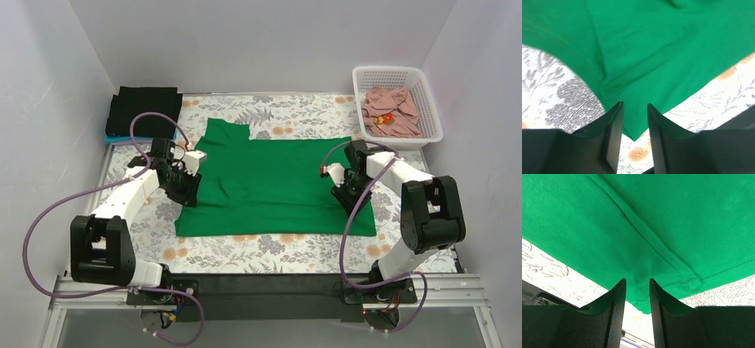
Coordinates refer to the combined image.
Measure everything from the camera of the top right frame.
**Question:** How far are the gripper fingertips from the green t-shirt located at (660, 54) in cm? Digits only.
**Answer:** 7.9

